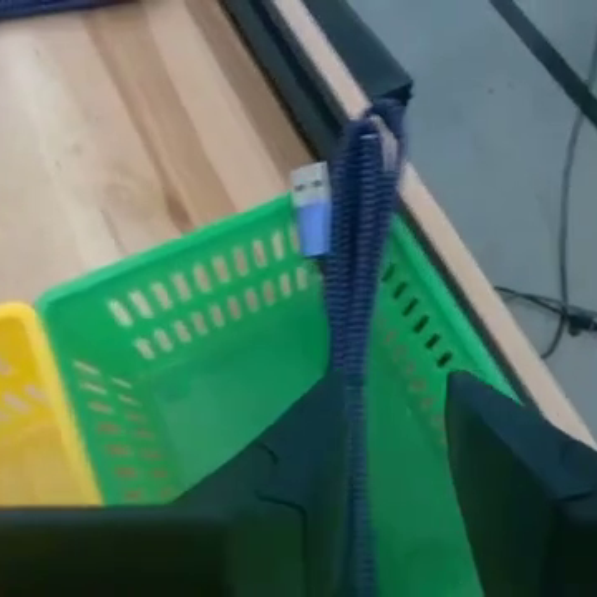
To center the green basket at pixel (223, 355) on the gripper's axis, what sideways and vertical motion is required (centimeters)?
Left 5.9 centimeters, then down 3.6 centimeters
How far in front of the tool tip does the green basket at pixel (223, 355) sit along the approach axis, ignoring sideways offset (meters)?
0.090 meters
